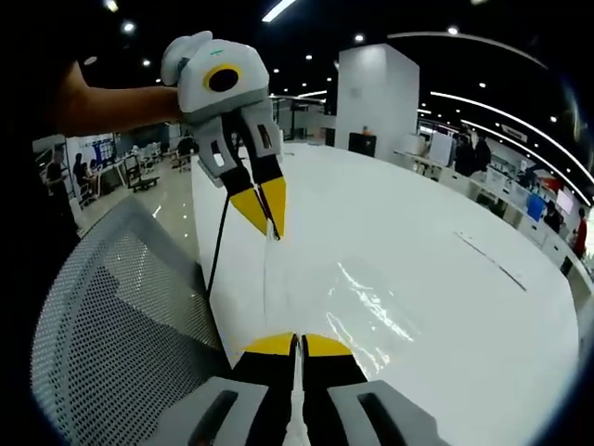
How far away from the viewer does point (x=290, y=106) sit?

457.2cm.

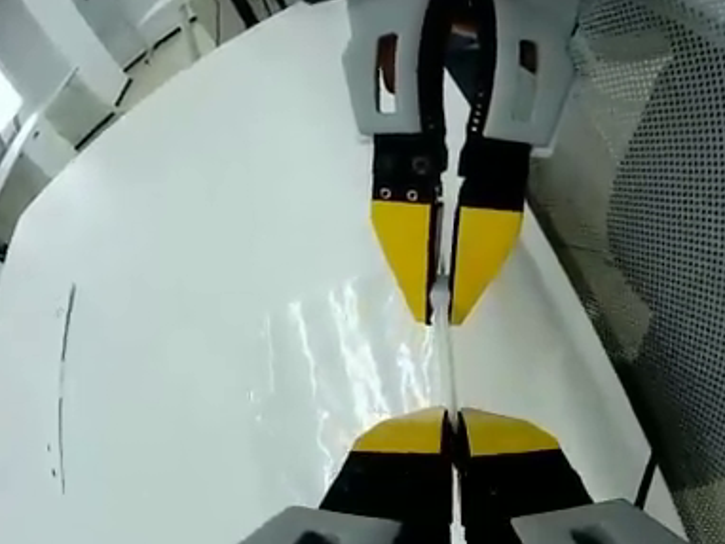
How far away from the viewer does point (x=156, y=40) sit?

357.7cm.

